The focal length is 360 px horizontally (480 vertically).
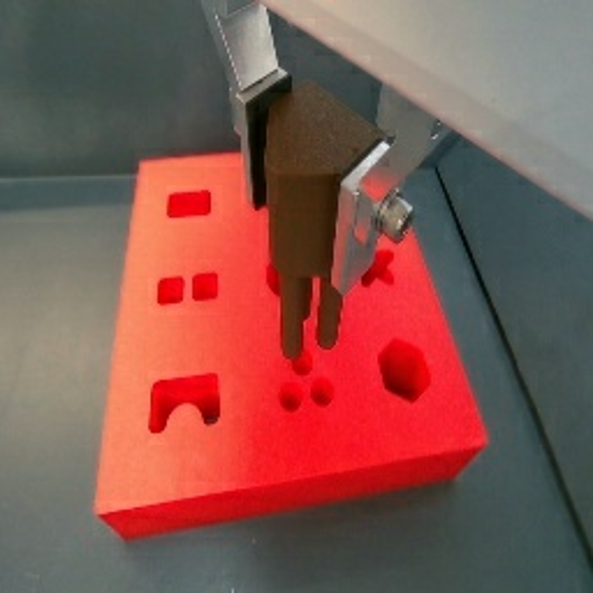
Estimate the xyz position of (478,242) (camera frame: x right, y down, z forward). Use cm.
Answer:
(18.6, -4.0, 35.5)

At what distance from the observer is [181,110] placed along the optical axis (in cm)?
36.8

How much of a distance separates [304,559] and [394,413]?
91mm

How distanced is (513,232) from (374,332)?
17.9 centimetres

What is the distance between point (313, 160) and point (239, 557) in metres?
0.19

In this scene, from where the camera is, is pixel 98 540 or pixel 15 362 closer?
pixel 98 540

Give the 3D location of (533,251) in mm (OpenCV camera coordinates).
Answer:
(214, -30, 313)

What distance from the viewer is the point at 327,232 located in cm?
13.9

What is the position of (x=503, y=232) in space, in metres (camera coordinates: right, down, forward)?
(0.202, -0.045, 0.338)

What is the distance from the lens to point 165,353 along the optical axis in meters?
0.24

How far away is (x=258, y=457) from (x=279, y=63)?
0.29 meters

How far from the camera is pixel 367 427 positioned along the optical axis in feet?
0.72

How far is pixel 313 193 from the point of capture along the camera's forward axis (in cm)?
12.7

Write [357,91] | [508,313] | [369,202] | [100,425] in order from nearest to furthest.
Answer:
1. [369,202]
2. [100,425]
3. [508,313]
4. [357,91]

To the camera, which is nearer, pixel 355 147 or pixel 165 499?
pixel 355 147

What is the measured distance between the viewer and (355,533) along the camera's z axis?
0.780 ft

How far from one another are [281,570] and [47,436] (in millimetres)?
180

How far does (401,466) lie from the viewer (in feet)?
0.72

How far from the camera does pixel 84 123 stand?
36.4 centimetres

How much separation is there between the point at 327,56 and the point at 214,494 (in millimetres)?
315

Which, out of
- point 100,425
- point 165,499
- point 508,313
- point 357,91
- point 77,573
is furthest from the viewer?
point 357,91

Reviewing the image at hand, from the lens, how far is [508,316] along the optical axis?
12.36 inches
